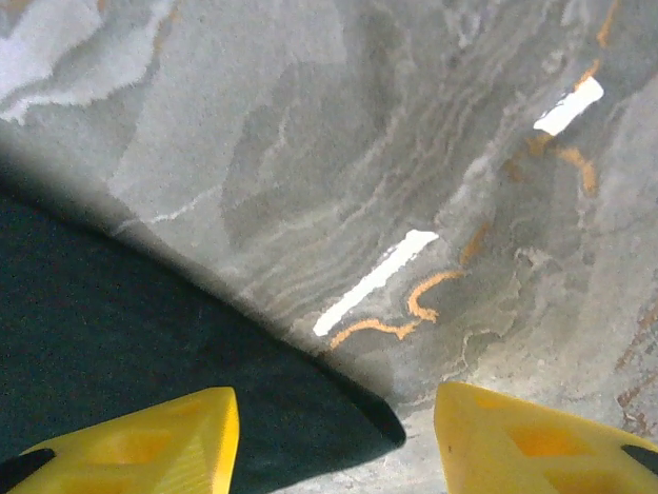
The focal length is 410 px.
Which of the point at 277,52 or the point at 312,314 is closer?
the point at 277,52

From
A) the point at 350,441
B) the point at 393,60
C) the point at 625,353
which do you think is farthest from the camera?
the point at 350,441

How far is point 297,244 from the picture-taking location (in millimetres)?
86

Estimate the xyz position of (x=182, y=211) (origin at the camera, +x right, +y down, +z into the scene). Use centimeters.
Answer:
(-3.0, -0.7, 8.5)

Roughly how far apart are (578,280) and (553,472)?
39 mm

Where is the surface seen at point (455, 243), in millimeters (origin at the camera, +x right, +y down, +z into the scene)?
(25, -1, 80)

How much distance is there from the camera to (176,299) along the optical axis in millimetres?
94

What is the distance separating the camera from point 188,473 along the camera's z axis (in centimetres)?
6.6

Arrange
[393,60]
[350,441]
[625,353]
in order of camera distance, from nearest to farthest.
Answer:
1. [393,60]
2. [625,353]
3. [350,441]

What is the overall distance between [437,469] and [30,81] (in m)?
0.143

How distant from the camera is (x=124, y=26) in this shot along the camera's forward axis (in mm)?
66

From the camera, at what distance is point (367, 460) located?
4.80 inches

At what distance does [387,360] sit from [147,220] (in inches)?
2.55

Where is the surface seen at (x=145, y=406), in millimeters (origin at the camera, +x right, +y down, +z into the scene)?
(-51, 44, 113)

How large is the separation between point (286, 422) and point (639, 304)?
8.9 cm

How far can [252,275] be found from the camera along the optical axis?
9.2cm

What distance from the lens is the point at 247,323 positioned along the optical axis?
100 millimetres

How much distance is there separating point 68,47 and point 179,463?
7.0cm

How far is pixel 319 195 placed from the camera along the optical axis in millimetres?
78

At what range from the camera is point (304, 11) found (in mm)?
61

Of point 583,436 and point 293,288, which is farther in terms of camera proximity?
point 293,288

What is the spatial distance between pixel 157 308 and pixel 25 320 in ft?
0.118

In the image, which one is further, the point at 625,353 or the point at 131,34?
the point at 625,353
